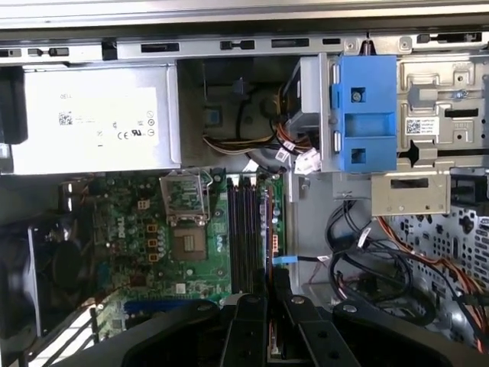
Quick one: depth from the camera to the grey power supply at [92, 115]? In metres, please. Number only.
0.23
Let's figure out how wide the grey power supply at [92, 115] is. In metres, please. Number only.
0.08
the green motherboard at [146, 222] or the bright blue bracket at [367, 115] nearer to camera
bright blue bracket
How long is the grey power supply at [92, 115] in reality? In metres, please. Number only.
0.11
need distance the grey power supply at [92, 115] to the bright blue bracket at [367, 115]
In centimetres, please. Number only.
20
